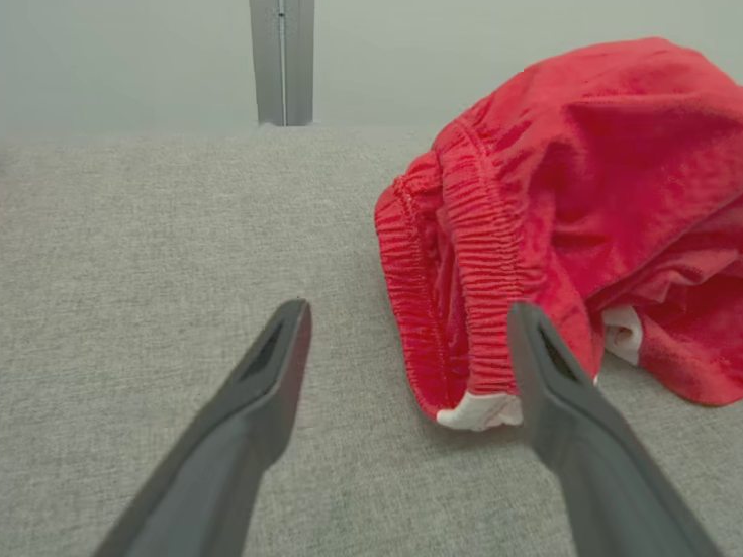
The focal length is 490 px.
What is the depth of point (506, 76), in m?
0.711
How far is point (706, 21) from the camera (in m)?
0.741
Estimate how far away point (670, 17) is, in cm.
72.2
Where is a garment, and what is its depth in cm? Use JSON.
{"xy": [617, 215], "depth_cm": 15.0}
